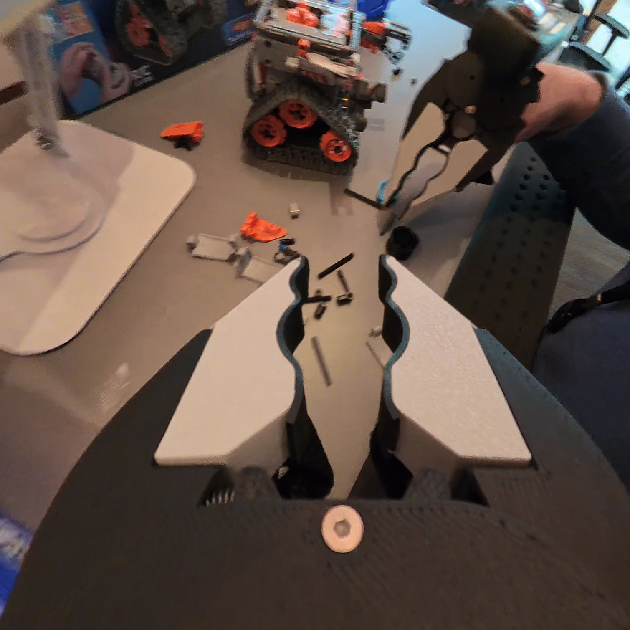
Seen from the camera, the spot at (163, 101) lies at a depth of 40.3 centimetres.
distance from the spot at (271, 407) to the spot at (98, 178) is roughly 36.9 centimetres
Comparing the spot at (34, 398) and the spot at (306, 95), the more distant object is the spot at (306, 95).
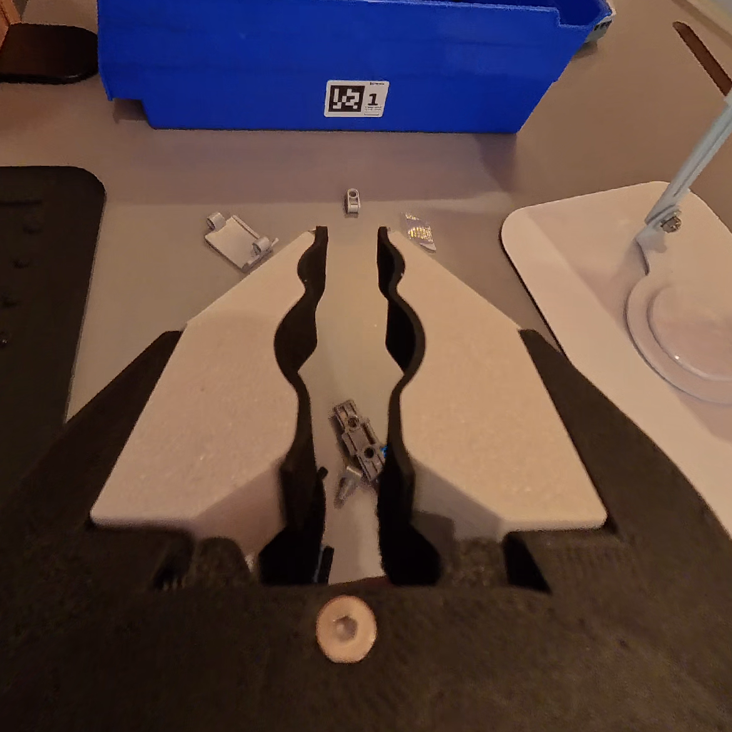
Seen from the camera, the spot at (640, 455) lies at a depth of 7.6 centimetres.
distance from the spot at (264, 20) to the spot at (600, 346) is roughly 26.0 centimetres
Comparing the spot at (264, 20) and the spot at (683, 188), the more distant object is the spot at (683, 188).
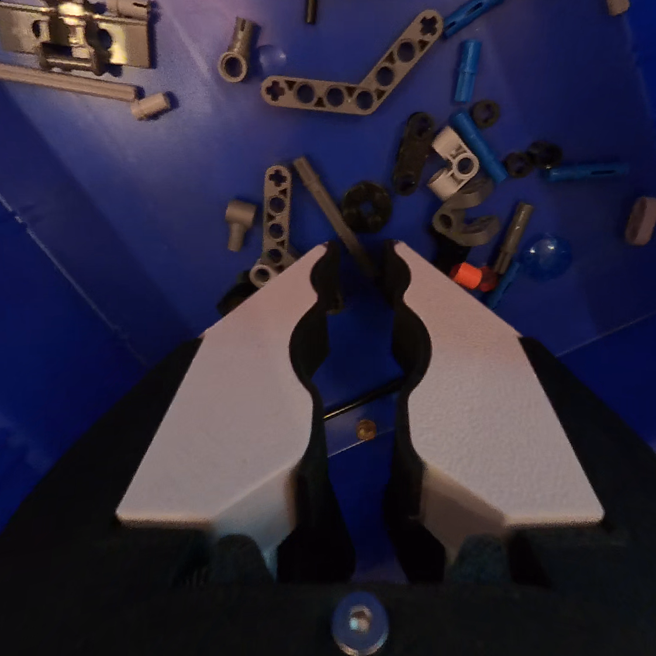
Seen from the camera, the spot at (390, 318) lies at a depth of 16.4 centimetres.
distance from the spot at (166, 103) to the spot at (37, 324) is roughly 7.4 centimetres
Comparing the spot at (33, 541) and the spot at (37, 324), the more distant object is the spot at (37, 324).
